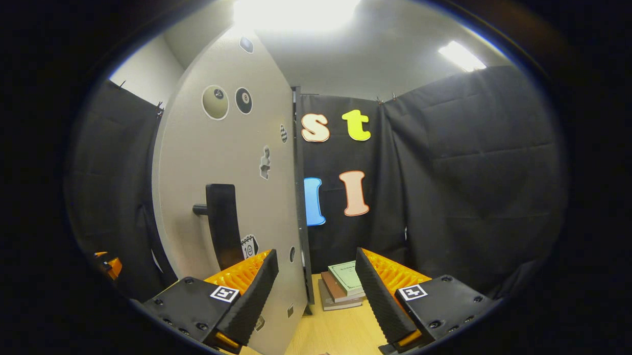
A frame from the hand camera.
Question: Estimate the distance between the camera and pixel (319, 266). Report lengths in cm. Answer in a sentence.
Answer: It's 82.3 cm away.

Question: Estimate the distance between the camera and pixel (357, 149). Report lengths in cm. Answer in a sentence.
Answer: It's 98.7 cm away.

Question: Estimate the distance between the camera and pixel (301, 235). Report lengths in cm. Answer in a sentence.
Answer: It's 40.2 cm away.

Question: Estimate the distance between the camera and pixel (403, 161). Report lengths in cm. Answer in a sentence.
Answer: It's 91.0 cm away.

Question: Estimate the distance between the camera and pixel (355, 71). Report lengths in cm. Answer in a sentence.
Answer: It's 124.7 cm away.

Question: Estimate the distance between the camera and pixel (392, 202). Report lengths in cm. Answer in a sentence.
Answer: It's 91.2 cm away.

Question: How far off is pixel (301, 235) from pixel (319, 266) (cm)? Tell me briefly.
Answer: Estimated: 59.8 cm.

